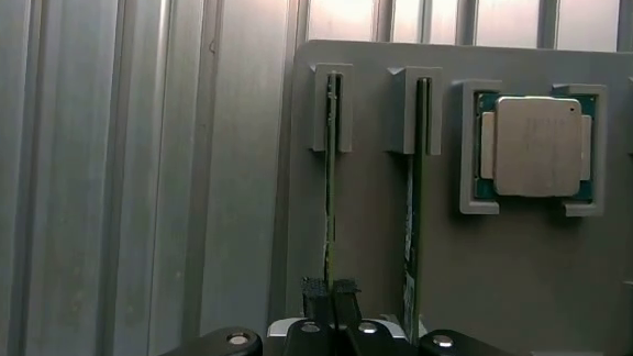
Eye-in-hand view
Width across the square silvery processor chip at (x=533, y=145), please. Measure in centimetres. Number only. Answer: 3.8
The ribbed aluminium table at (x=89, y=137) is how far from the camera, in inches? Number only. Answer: 7.8
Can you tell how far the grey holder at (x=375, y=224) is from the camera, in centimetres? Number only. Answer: 19.5
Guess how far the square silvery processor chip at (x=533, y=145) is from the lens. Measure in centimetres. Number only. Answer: 18.5
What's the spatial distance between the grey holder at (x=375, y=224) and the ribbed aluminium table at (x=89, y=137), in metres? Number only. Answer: 0.137
